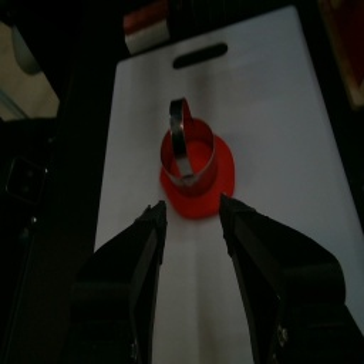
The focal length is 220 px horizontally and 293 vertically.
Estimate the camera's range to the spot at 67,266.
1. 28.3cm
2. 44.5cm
1

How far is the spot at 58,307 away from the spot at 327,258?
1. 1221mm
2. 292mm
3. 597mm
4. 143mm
2

